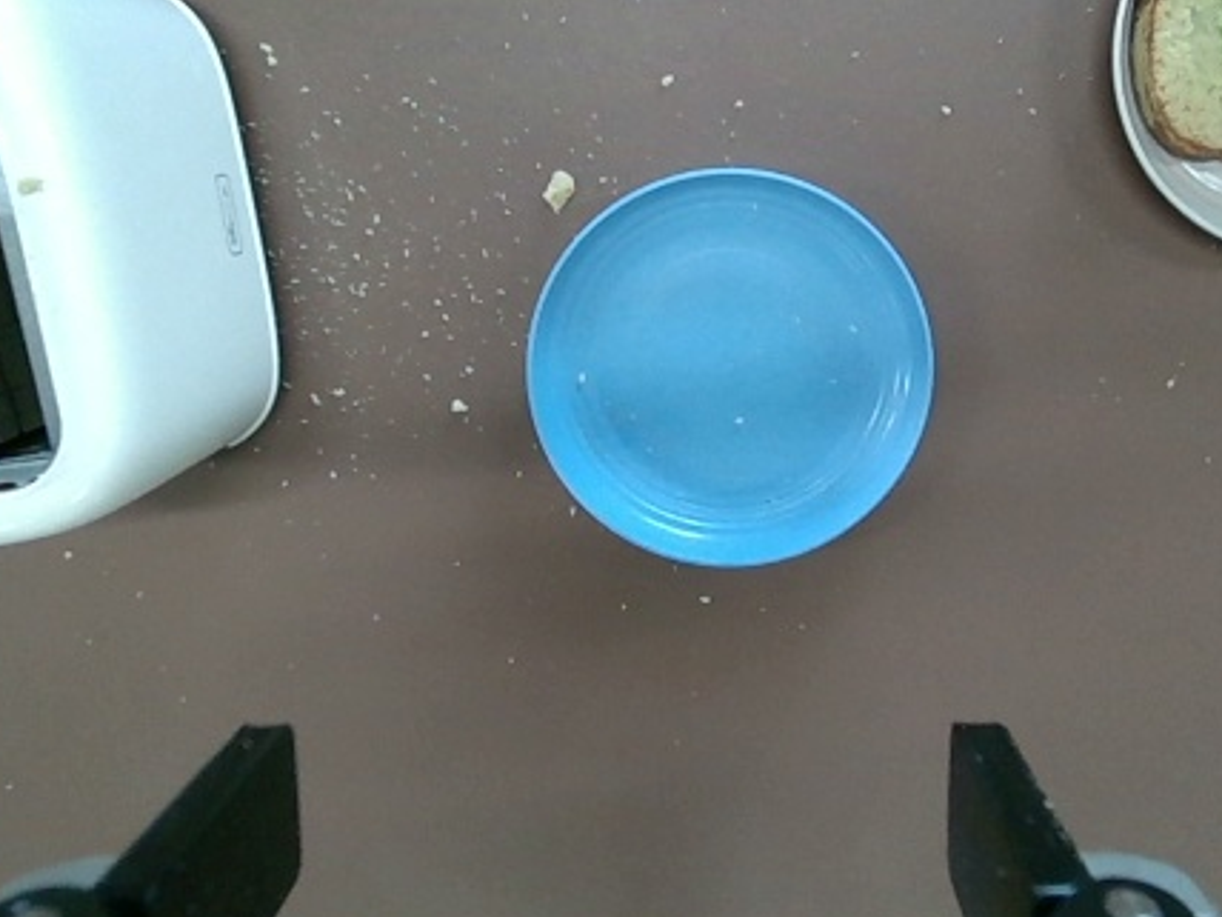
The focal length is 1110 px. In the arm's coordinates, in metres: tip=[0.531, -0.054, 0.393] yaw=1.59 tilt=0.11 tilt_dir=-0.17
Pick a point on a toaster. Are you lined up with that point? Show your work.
Toaster: at (32, 109)
Going straight down, the gripper lands at: (692, 300)
Gap right in the image ≈ -0.225 m
Gap up in the image ≈ 0.099 m
Image right, in the arm's axes = (cos(yaw), sin(yaw)) = (cos(1.59), sin(1.59)) = (-0.019, 1.000)
Image up, in the arm's axes = (-sin(yaw), cos(yaw)) = (-1.000, -0.019)
Move = gap right * image right + gap up * image up = -0.225 * (-0.019, 1.000) + 0.099 * (-1.000, -0.019) = (-0.095, -0.227) m
Target = tip + move = (0.531, -0.054) + (-0.095, -0.227) = (0.436, -0.281) m
Distance to move = sqrt((-0.095)^2 + (-0.227)^2) = 0.246 m
Lined up (within 0.02 m)? 0.246 >= 0.02, so no
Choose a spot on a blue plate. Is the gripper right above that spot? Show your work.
Blue plate: at (729, 338)
Going straight down, the gripper lands at: (692, 300)
Gap right in the image ≈ 0.018 m
Gap up in the image ≈ -0.019 m
Image right, in the arm's axes = (cos(yaw), sin(yaw)) = (cos(1.59), sin(1.59)) = (-0.019, 1.000)
Image up, in the arm's axes = (-sin(yaw), cos(yaw)) = (-1.000, -0.019)
Move = gap right * image right + gap up * image up = 0.018 * (-0.019, 1.000) + (-0.019) * (-1.000, -0.019) = (0.019, 0.018) m
Target = tip + move = (0.531, -0.054) + (0.019, 0.018) = (0.550, -0.036) m
Distance to move = sqrt(0.019^2 + 0.018^2) = 0.026 m
Lined up (within 0.02 m)? 0.026 >= 0.02, so no
